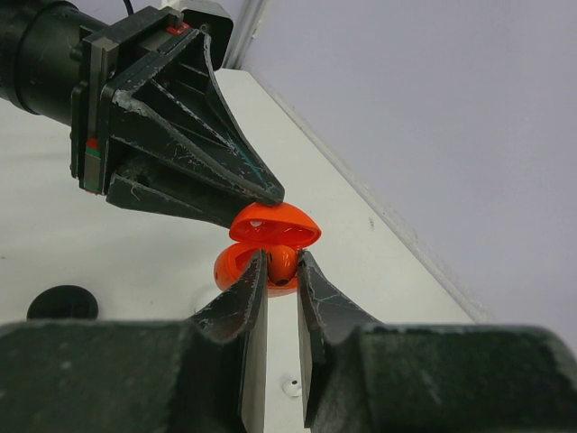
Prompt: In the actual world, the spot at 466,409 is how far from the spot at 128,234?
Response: Looks like 15.2 inches.

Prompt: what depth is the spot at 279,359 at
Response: 14.0 inches from the camera.

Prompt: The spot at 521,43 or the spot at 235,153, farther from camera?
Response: The farther one is the spot at 521,43.

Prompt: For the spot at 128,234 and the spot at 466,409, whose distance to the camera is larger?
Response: That's the spot at 128,234.

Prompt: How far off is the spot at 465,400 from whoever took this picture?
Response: Somewhere near 1.2 inches.

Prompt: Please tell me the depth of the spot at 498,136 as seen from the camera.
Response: Depth: 19.2 inches.

